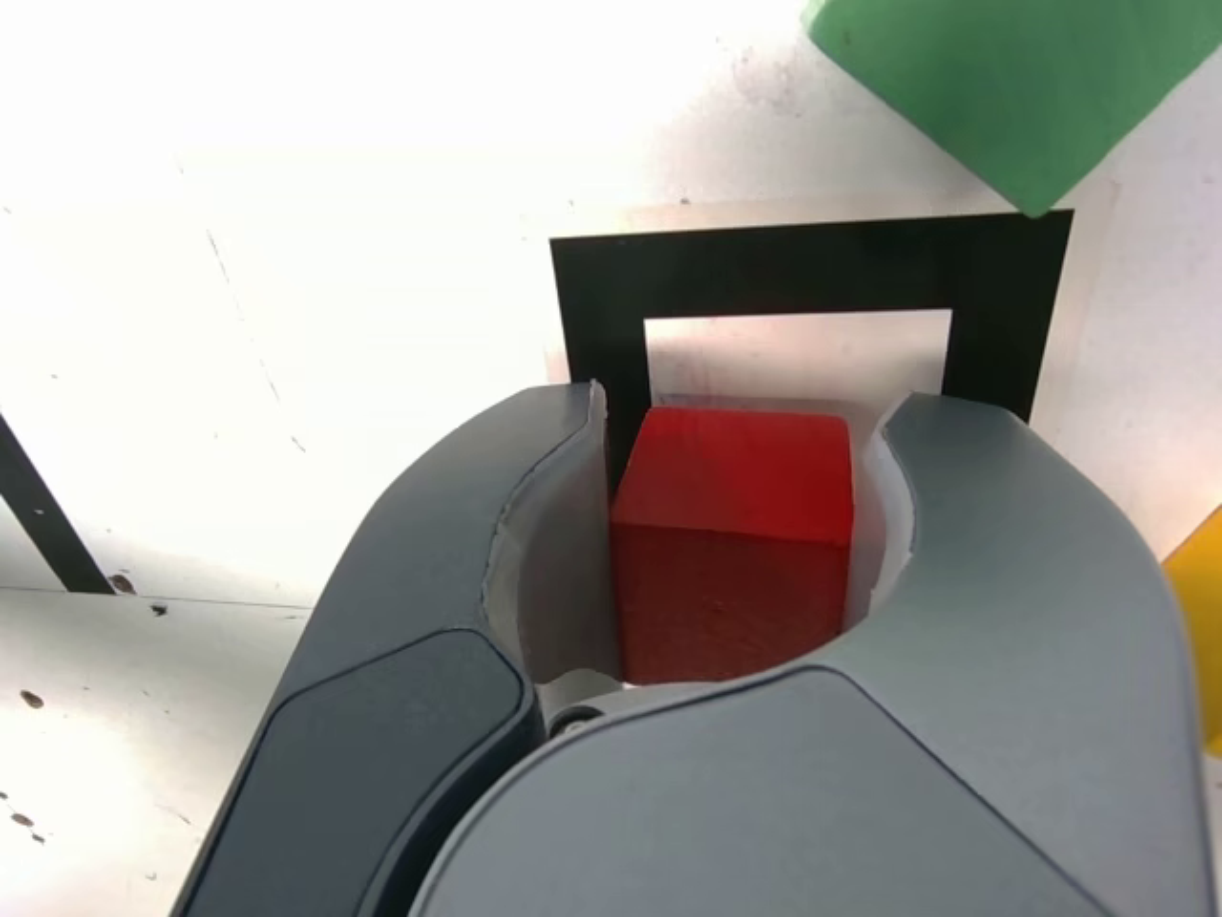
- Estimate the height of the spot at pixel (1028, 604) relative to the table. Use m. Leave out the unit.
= 0.092
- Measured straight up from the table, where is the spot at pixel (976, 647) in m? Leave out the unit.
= 0.098
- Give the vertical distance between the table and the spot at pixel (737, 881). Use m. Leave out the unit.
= 0.121
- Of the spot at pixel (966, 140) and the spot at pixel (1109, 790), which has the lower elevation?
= spot at pixel (966, 140)
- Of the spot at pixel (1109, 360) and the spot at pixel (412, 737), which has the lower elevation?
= spot at pixel (1109, 360)
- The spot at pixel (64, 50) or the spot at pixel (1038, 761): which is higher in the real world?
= spot at pixel (1038, 761)
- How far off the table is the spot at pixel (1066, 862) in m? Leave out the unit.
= 0.116
